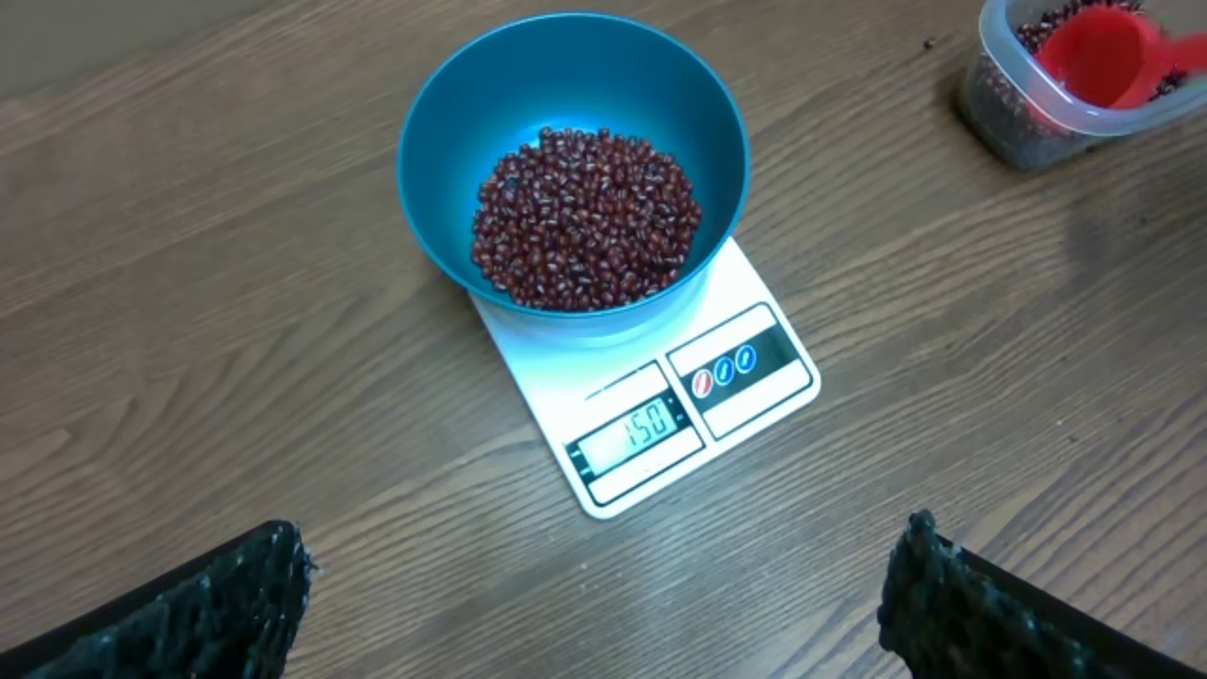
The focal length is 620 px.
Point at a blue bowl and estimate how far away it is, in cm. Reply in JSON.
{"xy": [574, 166], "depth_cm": 34.5}
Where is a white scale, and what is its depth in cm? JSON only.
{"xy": [702, 397], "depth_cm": 34.1}
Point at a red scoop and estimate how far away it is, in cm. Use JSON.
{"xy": [1104, 51], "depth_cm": 37.8}
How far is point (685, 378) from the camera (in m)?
0.343
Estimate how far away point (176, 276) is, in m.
0.381
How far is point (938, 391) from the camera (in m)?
0.361
